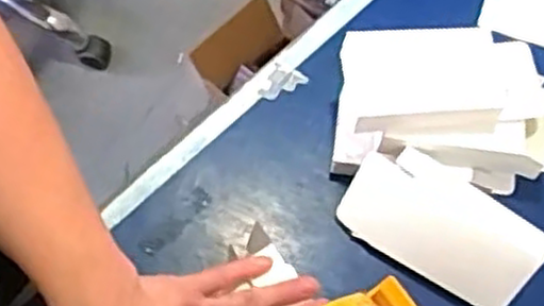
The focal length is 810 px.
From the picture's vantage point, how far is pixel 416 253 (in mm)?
638

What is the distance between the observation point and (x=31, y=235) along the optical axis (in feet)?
1.349

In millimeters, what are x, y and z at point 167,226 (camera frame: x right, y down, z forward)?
(-87, 61, 667)

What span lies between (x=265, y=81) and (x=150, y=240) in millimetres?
174

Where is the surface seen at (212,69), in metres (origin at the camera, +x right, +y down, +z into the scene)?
(-0.097, -0.134, 1.318)

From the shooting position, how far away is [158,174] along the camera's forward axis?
2.240 ft

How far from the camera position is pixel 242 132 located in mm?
702

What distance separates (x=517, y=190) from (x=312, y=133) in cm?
17.6

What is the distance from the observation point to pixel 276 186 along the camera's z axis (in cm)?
68.5

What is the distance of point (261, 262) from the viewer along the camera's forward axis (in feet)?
1.903

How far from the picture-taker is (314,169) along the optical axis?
0.694 metres

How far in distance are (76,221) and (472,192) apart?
329mm

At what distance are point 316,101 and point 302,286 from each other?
20.2cm

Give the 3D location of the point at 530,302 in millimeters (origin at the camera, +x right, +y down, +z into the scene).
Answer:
(207, 121, 656)

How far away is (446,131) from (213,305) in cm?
22.8

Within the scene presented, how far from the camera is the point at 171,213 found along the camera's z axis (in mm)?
672

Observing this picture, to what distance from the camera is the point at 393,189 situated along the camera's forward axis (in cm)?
63.5

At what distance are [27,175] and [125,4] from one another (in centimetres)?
129.6
